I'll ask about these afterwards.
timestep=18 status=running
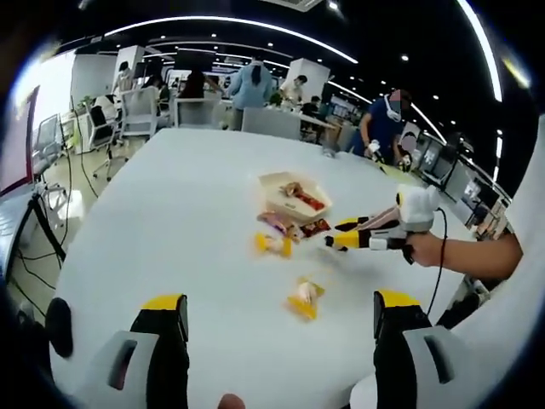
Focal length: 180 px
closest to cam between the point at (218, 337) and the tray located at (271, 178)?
point at (218, 337)
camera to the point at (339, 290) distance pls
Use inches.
11.6
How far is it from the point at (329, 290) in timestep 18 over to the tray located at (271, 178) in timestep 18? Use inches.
13.9
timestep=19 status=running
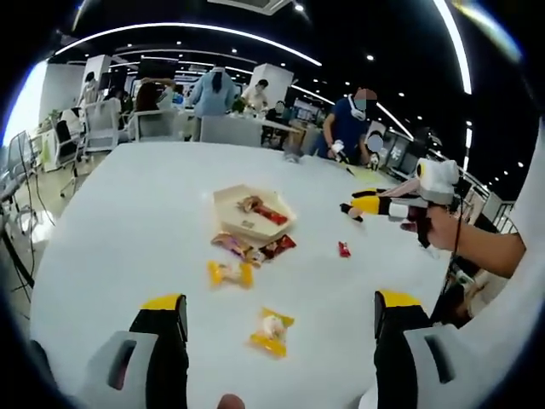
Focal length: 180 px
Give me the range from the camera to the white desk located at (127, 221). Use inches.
11.8
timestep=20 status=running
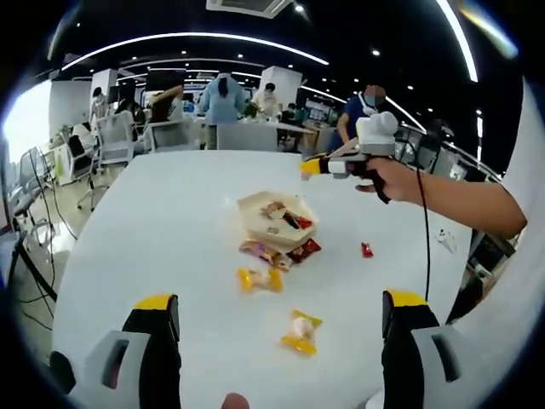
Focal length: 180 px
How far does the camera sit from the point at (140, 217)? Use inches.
14.7
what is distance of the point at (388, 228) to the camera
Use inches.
21.6
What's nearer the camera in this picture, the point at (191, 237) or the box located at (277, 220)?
point at (191, 237)
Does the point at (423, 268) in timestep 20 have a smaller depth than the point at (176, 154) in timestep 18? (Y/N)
Y.
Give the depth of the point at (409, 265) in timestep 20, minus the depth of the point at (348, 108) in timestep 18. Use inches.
-175.3
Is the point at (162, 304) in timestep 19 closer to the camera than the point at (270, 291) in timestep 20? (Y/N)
Y.
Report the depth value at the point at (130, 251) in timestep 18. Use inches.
9.4
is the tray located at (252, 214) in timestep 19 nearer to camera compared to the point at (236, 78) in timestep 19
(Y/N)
Y.
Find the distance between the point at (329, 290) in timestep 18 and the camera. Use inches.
11.5
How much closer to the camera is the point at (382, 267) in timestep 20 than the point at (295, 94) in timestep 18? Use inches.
120.5
